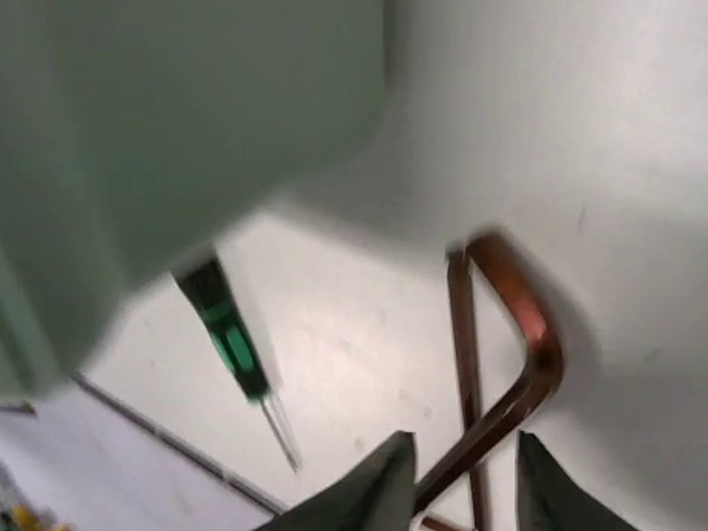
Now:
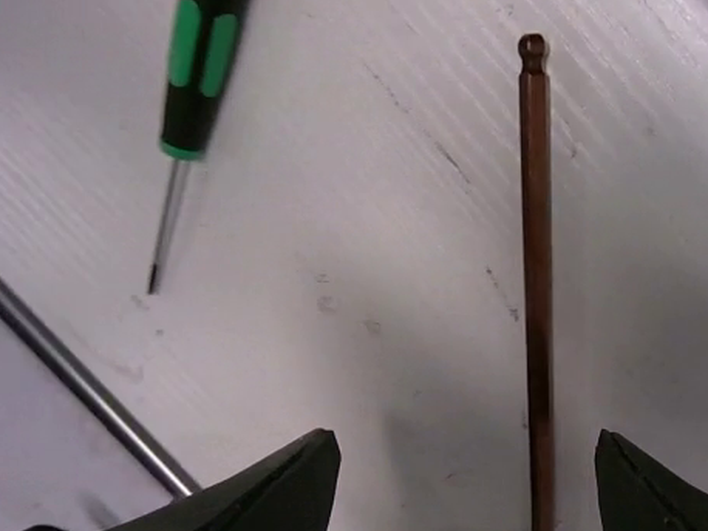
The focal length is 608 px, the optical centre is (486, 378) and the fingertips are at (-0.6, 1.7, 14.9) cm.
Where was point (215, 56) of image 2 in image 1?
[238, 350]
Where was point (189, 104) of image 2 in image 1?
[245, 377]
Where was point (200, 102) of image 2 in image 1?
[249, 375]
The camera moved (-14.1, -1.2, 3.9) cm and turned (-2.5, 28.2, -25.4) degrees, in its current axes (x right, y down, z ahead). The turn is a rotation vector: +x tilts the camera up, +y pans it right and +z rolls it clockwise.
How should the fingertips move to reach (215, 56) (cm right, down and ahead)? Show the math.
In image 1: (238, 350)
Lens distortion: small
Corrected for the turn = (238, 350) rotated by (2.5, -28.2, 25.4) degrees = (-170, 71)
Parallax in x = -170 − 215 = -385 px
Pixels from centre = -170 − 486 = -656 px
Depth = (focal length × move right − pixels from centre × move ahead) ÷ parallax = (608 × (-14.1) − (-656) × 3.9) ÷ (-385) = (-8572.8 − (-2558.4)) ÷ (-385) = -6014.4 ÷ (-385) = 15.6 cm
Right of the camera = (x − centre x) × depth ÷ focal length = (215 − 486) × 15.6 ÷ 608 = -7.0 cm
Down from the camera = (y − centre y) × depth ÷ focal length = (56 − 378) × 15.6 ÷ 608 = -8.3 cm
Offset = (right, down, depth) − fingertips = (-7.0, -8.3, 15.6) − (-0.6, 1.7, 14.9) = (-6.4, -10.0, 0.7) cm
Between the fingers? no
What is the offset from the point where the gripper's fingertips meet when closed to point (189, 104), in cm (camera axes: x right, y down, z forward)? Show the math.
In image 1: (245, 377)
Lens distortion: small
Corrected for the turn = (245, 377) rotated by (2.5, -28.2, 25.4) degrees = (-176, 111)
Parallax in x = -176 − 189 = -365 px
Pixels from centre = -176 − 486 = -662 px
Depth = (focal length × move right − pixels from centre × move ahead) ÷ parallax = (608 × (-14.1) − (-662) × 3.9) ÷ (-365) = (-8572.8 − (-2581.8)) ÷ (-365) = -5991 ÷ (-365) = 16.4 cm
Right of the camera = (x − centre x) × depth ÷ focal length = (189 − 486) × 16.4 ÷ 608 = -8.0 cm
Down from the camera = (y − centre y) × depth ÷ focal length = (104 − 378) × 16.4 ÷ 608 = -7.4 cm
Offset = (right, down, depth) − fingertips = (-8.0, -7.4, 16.4) − (-0.6, 1.7, 14.9) = (-7.4, -9.1, 1.5) cm
Between the fingers? no
